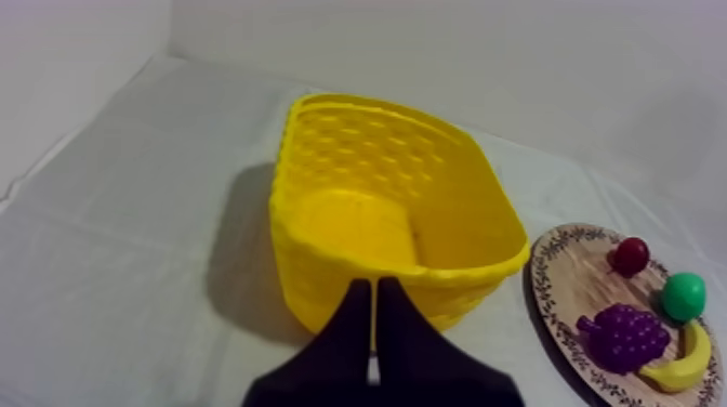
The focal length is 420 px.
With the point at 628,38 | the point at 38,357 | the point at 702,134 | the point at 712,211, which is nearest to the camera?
the point at 38,357

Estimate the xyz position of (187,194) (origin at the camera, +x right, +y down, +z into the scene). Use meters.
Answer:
(-0.181, -0.013, 0.405)

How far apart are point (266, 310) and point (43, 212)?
251 millimetres

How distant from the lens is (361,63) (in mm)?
653

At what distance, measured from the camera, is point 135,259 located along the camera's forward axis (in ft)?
1.066

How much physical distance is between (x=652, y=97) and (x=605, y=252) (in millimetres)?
363

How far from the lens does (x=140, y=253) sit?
33.1cm

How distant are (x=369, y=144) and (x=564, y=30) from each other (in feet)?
1.383

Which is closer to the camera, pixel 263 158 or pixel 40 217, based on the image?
pixel 40 217

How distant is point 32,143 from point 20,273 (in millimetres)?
167

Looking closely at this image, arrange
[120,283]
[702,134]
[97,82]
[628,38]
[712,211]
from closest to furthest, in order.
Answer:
1. [120,283]
2. [97,82]
3. [628,38]
4. [702,134]
5. [712,211]

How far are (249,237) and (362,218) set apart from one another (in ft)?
0.411

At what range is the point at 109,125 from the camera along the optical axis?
0.460 metres

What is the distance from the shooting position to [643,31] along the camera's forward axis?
56.9cm

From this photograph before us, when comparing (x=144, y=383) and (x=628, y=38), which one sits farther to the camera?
(x=628, y=38)

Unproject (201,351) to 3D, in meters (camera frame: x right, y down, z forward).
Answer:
(-0.120, 0.107, 0.281)

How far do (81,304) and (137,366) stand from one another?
0.076m

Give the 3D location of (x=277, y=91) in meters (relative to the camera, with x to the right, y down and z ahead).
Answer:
(-0.135, -0.181, 0.631)

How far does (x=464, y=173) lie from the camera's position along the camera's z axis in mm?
413

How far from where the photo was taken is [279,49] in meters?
0.643

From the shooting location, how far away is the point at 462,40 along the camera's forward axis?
0.620 m

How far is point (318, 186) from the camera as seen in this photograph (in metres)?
0.454

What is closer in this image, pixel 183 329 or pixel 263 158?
pixel 183 329
